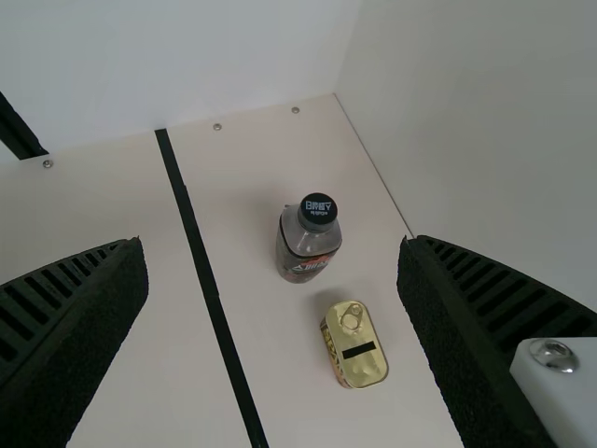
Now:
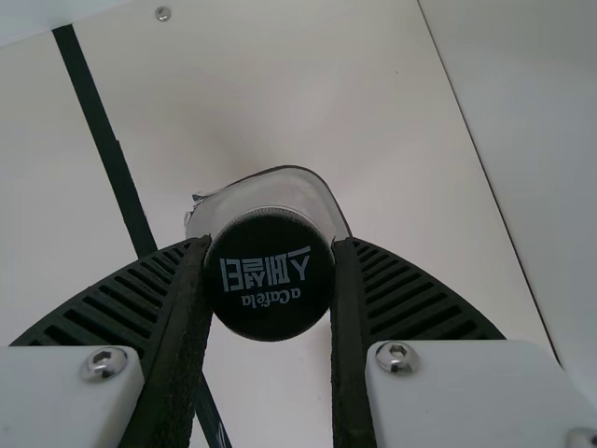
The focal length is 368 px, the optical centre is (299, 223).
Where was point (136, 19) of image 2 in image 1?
[202, 129]
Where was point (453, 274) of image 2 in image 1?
[387, 266]
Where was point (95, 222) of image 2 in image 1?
[166, 229]
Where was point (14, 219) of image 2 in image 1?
[115, 226]
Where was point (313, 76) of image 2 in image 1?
[299, 160]
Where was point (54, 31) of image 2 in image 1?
[155, 131]
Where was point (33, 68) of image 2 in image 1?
[141, 148]
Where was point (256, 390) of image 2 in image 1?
[265, 337]
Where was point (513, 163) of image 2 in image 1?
[410, 200]
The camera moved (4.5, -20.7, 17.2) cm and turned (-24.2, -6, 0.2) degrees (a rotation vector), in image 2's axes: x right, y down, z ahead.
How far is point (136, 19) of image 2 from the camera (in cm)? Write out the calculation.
Match in image 1: (202, 129)
Lens distortion: small
With the camera's turn undone = (202, 129) rotated by (24.2, 6, -0.2) degrees = (225, -64)
Disparity in x = 225 - 136 = 89 px
Pixels from centre = 225 - 299 = -74 px
Depth = (focal length · move right - pixels from centre · move ahead) / disparity = (368 · 4.5 - (-74) · 17.2) / 89 = (1656 - (-1272.8)) / 89 = 2928.8 / 89 = 32.9 cm
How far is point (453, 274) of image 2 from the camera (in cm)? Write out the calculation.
Match in image 1: (387, 266)
Lens distortion: small
With the camera's turn undone = (387, 266) rotated by (24.2, 6, -0.2) degrees = (434, 105)
Disparity in y = 105 - 274 = -169 px
Pixels from centre = 105 - 223 = -118 px
Depth = (focal length · move down - pixels from centre · move ahead) / disparity = (368 · (-20.7) - (-118) · 17.2) / (-169) = (-7617.6 - (-2029.6)) / (-169) = -5588 / (-169) = 33.1 cm
